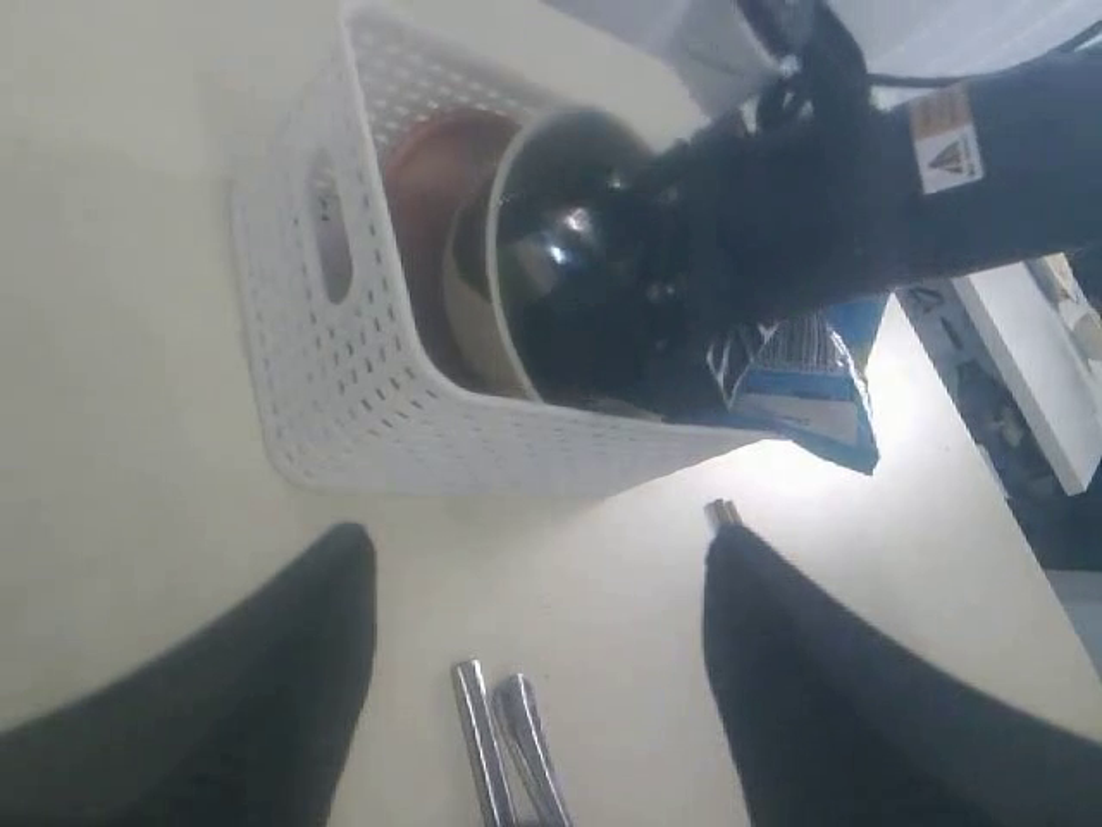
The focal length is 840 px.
1. how long the yellow warning-triangle sticker is (centimeters)? Just the number.
2.6
2. What depth does the camera see the yellow warning-triangle sticker at (centimeters)? Just the number.
22.2
